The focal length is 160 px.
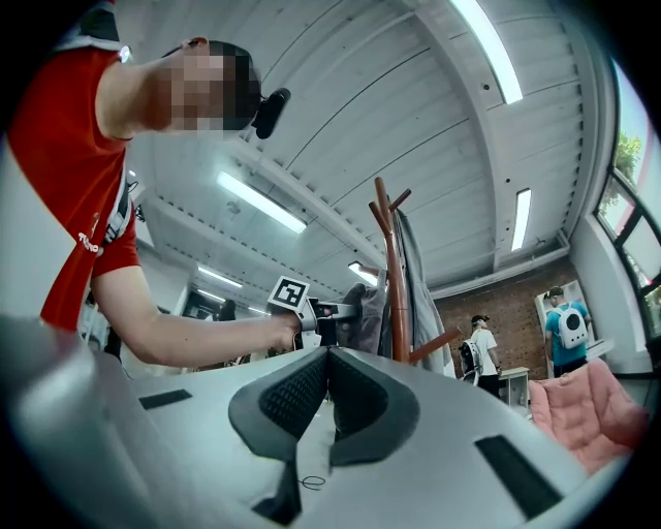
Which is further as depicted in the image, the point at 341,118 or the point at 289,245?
the point at 289,245

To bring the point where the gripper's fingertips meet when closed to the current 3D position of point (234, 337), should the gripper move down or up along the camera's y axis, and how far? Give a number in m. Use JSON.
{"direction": "down", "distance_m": 0.076}

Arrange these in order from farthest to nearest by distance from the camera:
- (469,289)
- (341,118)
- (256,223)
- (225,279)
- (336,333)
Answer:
(225,279), (469,289), (256,223), (341,118), (336,333)

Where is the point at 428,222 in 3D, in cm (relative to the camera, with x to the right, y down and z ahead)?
(143.2, -59.8, 205.1)

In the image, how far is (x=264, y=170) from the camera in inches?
60.50

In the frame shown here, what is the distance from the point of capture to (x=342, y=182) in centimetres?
174.8

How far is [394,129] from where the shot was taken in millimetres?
1171

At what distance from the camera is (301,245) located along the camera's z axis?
2.86 m

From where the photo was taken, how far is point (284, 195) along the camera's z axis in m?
1.98

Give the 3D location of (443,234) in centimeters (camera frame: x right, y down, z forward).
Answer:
(180.8, -46.9, 217.2)

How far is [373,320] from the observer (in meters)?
0.26

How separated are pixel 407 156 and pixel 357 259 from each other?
199.5 centimetres

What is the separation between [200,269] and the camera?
3.67 m

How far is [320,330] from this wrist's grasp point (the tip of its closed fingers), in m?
0.23

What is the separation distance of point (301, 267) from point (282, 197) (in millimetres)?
1807

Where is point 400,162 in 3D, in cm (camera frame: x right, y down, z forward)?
(74.9, -108.9, 144.1)

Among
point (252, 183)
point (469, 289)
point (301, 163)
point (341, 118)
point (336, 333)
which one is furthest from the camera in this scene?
point (469, 289)

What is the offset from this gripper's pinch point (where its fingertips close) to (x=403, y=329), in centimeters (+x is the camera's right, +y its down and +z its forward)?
(13.9, 6.8, 15.2)

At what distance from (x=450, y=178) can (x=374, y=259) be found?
173.4 cm

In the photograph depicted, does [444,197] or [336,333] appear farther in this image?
[444,197]

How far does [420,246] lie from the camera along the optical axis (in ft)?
8.17

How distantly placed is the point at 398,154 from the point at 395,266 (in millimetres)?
1652

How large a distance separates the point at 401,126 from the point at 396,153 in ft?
0.93

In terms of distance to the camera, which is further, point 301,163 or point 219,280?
point 219,280

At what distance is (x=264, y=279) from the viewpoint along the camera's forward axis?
4.26 m

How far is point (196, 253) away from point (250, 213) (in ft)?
9.12

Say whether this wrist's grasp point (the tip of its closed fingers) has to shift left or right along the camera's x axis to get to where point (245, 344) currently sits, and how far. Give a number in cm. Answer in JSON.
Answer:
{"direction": "left", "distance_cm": 14.4}
